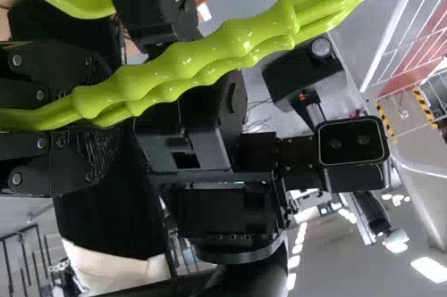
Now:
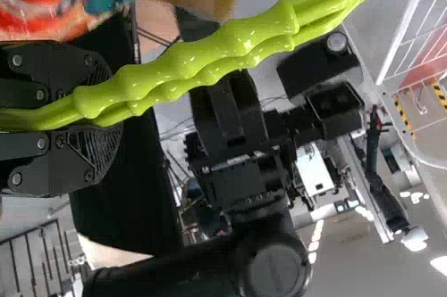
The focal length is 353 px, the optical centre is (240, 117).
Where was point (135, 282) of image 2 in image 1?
moved
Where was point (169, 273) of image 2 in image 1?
moved
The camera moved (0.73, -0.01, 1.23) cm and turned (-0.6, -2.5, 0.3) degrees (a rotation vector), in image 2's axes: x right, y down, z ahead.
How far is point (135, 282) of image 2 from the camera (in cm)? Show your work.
Match in image 1: it moved, so can't triangulate
Depth ≈ 35.8 cm
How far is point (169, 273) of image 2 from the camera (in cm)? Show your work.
Match in image 1: it moved, so can't triangulate
Depth ≈ 36.1 cm
